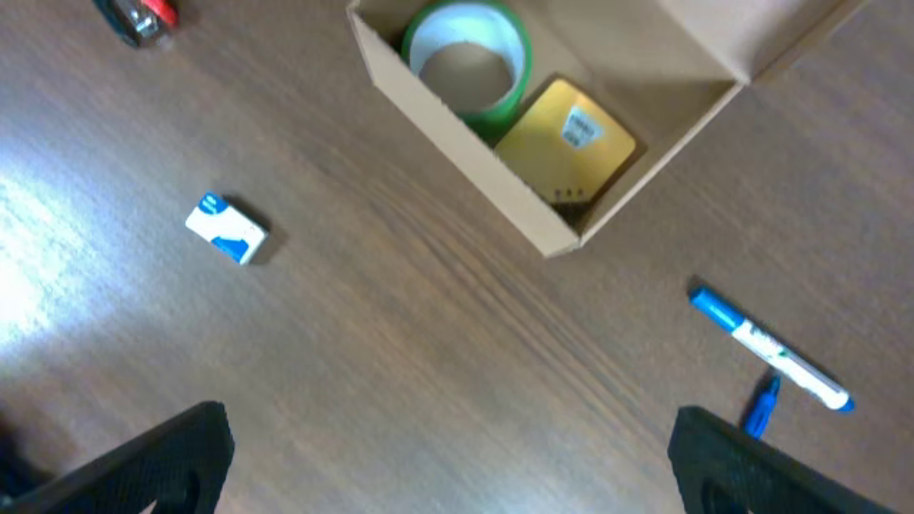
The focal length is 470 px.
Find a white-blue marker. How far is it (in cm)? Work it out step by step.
Position in the image: (810, 379)
Edges: (693, 293), (852, 410)
Apparent size = √((852 - 693)² + (410 - 293)²) = 197 px
True size ≈ 14.2 cm
Depth = focal length · true size / apparent size = 470 · 14.2 / 197 = 33.9 cm
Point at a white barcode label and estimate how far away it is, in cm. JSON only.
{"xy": [581, 130], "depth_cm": 34.5}
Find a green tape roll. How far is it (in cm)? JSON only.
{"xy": [454, 22], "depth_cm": 32.7}
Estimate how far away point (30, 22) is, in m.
0.37
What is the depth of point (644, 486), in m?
0.34
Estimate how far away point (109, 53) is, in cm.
36.7
